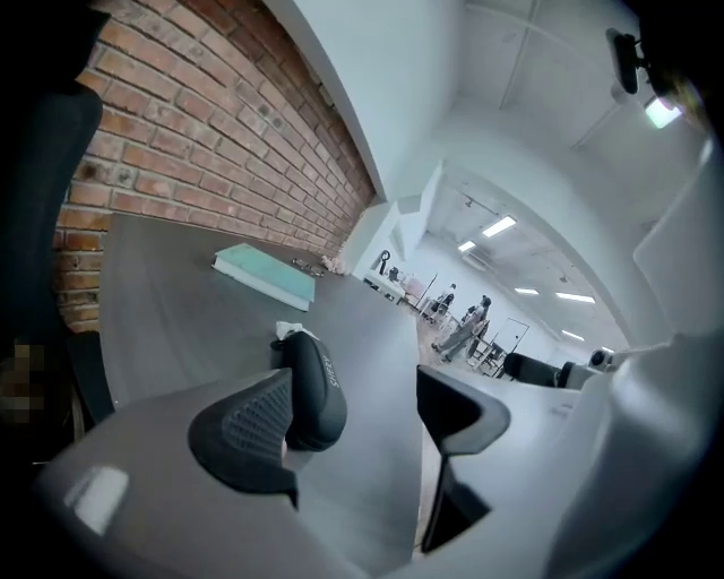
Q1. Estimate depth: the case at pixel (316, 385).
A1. 165 mm

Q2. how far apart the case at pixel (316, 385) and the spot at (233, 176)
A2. 657 mm

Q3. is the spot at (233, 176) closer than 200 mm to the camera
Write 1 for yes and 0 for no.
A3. 0

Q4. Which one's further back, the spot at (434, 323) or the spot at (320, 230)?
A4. The spot at (434, 323)

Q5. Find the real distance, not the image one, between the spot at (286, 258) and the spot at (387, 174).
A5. 931 mm

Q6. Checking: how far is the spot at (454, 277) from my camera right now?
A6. 5035 mm

